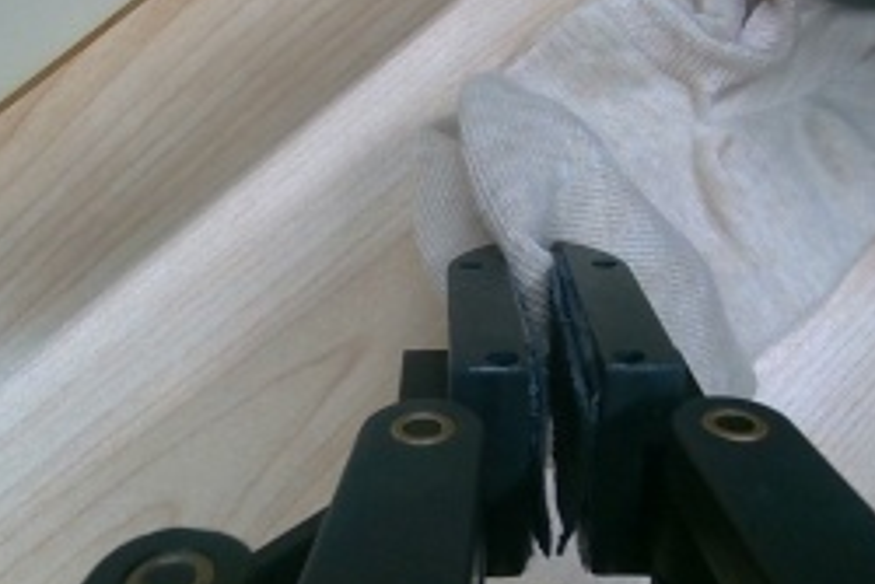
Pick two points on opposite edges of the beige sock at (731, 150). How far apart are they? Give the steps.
Actual size ≈ 8.5 cm
Endpoints: (569, 17), (855, 252)
Size in pixels = sqrt((855 - 569)^2 + (252 - 17)^2) = 370 px
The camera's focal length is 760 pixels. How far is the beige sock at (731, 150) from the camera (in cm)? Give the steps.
Depth = focal length * actual size / size in pixels = 760 * 8.5 / 370 = 17.5 cm
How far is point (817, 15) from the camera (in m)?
0.168
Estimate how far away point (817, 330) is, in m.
0.173
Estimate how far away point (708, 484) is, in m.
0.065
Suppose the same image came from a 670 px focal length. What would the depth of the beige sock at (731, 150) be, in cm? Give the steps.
Depth = focal length * actual size / size in pixels = 670 * 8.5 / 370 = 15.4 cm
